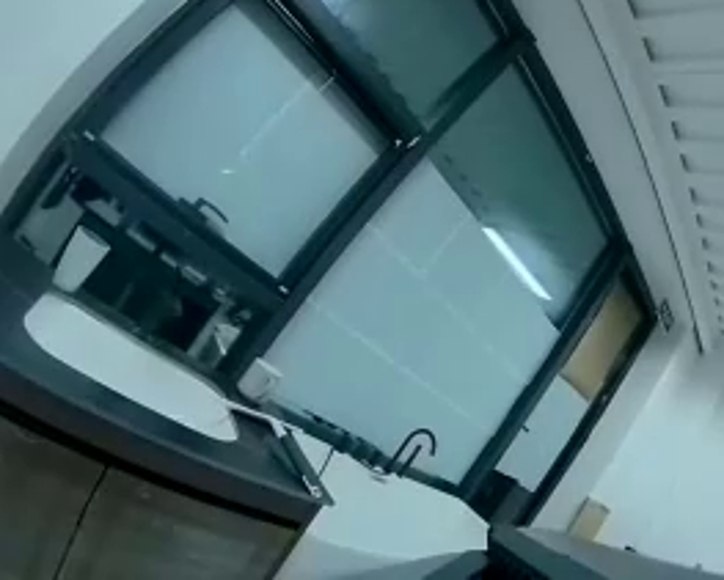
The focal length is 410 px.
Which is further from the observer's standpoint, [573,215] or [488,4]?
[573,215]

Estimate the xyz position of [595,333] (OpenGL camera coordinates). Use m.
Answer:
(1.638, -0.298, -2.603)

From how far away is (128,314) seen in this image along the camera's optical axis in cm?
147.9

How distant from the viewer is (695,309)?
96.68 inches

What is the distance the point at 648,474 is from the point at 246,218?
339.4 cm

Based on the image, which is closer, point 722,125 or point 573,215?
point 722,125

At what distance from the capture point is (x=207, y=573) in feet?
2.23

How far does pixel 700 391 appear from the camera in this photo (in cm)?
273.6

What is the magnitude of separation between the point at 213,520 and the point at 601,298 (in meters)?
2.59

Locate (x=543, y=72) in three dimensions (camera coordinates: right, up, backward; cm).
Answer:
(84.7, 112.2, -183.9)

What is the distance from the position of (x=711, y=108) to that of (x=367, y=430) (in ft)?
7.74

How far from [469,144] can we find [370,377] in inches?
46.78

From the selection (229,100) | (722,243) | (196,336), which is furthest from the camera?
(722,243)

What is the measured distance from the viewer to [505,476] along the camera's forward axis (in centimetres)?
250.0

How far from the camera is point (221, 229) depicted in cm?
149.4

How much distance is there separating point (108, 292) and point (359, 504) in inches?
46.00

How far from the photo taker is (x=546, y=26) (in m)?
1.64

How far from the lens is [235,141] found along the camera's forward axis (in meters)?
1.46

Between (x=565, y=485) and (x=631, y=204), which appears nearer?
(x=631, y=204)

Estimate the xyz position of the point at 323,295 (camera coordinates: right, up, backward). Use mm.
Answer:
(-158, -22, -1739)

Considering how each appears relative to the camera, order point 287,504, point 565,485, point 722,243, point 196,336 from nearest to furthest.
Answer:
1. point 287,504
2. point 196,336
3. point 722,243
4. point 565,485

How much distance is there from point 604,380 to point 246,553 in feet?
9.72

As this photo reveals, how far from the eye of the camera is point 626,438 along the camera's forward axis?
2517mm
